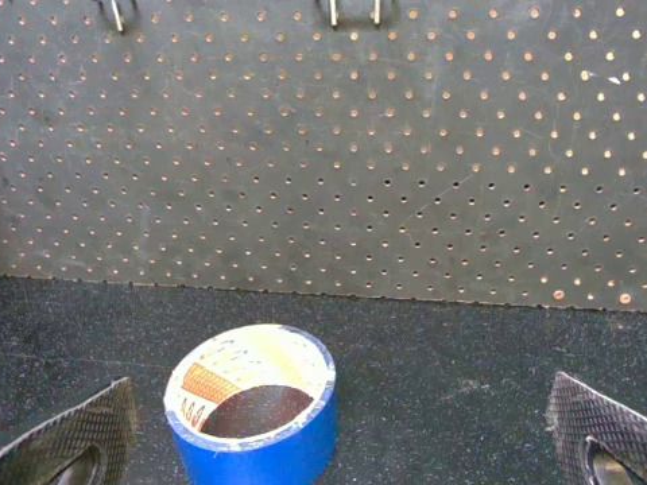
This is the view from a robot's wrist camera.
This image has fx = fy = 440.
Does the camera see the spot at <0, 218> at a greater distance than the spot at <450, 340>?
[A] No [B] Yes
B
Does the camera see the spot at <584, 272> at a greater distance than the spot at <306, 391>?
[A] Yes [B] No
A
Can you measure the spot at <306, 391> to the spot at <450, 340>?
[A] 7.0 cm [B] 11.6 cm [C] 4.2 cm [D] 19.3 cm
B
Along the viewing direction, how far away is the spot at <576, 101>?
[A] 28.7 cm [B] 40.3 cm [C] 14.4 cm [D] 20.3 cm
A
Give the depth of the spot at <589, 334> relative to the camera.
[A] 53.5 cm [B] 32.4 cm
B
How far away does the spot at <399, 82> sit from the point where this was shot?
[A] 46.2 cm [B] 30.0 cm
B
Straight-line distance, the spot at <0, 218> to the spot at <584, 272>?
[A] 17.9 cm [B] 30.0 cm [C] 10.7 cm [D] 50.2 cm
D
